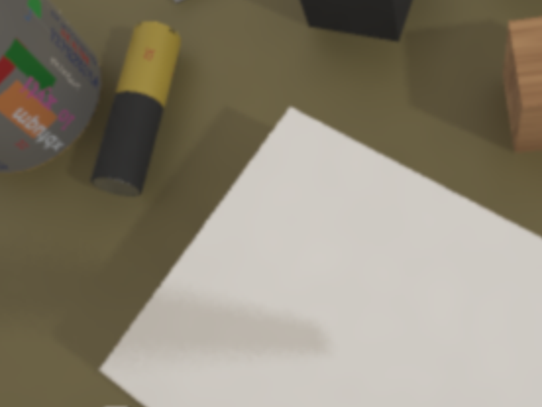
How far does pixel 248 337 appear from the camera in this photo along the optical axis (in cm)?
19.6

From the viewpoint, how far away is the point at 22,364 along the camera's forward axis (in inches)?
9.49

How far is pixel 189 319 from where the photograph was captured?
0.663 feet

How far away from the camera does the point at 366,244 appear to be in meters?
0.197

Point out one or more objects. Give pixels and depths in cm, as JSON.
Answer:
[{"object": "battery", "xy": [136, 111], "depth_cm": 24.8}, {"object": "box", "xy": [433, 360], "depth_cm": 18.0}]

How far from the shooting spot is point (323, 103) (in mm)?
250

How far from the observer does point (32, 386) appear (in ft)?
0.778

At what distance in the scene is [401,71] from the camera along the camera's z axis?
0.808 feet
